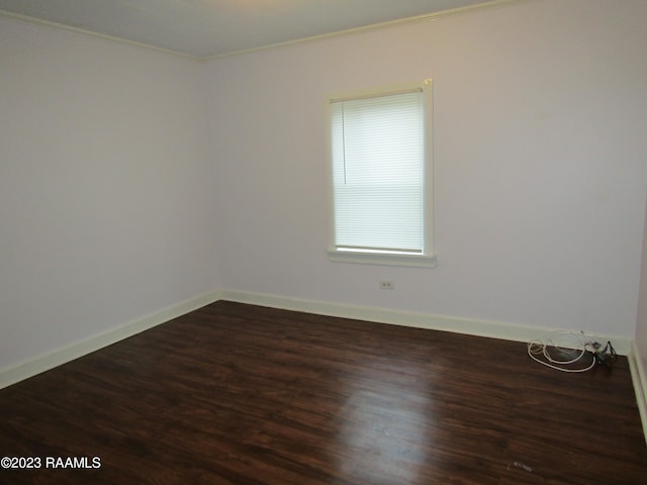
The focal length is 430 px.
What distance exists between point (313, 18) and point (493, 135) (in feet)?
5.70

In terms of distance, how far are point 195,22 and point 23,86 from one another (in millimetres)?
1369

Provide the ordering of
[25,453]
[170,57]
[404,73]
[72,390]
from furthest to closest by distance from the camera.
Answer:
[170,57], [404,73], [72,390], [25,453]

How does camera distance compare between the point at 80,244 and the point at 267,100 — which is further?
the point at 267,100

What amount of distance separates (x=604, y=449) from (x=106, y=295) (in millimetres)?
3835

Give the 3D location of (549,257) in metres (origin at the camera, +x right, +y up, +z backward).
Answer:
(1.79, -0.12, -3.38)

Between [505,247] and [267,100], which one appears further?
[267,100]

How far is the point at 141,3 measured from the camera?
2988 millimetres

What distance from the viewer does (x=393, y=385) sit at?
9.78 feet

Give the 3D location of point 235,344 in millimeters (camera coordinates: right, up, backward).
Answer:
(-791, -908, -3803)

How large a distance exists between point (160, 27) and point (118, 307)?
2486mm

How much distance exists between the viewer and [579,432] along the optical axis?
237 centimetres

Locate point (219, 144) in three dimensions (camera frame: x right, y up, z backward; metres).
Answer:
(-1.16, 1.10, -4.78)

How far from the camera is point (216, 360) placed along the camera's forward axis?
348 cm

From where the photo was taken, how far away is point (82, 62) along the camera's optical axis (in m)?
3.53

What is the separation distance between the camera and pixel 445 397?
2791 millimetres

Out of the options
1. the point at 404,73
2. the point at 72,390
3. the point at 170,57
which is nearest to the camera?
the point at 72,390

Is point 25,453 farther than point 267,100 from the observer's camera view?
No

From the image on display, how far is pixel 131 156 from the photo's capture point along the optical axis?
157 inches

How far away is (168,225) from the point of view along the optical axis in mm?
4414

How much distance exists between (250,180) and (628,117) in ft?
11.1

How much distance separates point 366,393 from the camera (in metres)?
2.89

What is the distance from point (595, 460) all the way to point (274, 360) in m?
2.20
